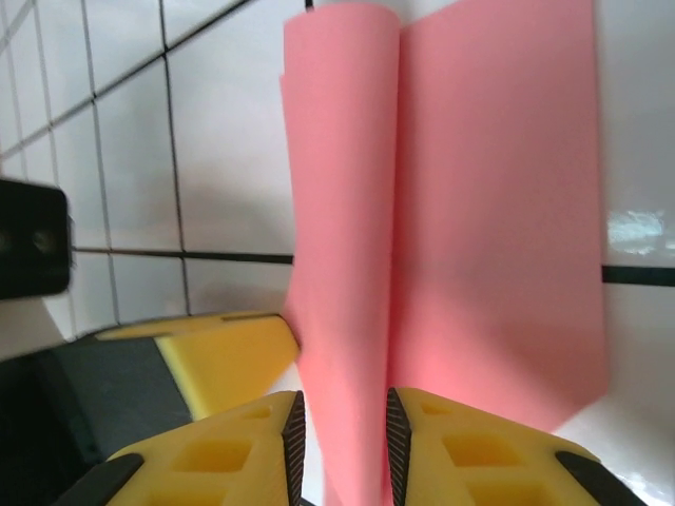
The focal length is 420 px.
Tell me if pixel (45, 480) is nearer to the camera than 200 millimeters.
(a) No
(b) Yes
b
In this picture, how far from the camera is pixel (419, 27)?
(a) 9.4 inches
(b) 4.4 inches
b
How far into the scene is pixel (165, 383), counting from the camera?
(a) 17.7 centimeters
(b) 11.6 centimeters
b
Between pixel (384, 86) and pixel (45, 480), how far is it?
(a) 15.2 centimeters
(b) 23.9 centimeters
a
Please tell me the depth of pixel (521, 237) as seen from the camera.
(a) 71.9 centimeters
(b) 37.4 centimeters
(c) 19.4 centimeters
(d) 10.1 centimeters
d
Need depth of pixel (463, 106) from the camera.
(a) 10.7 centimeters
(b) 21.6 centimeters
a
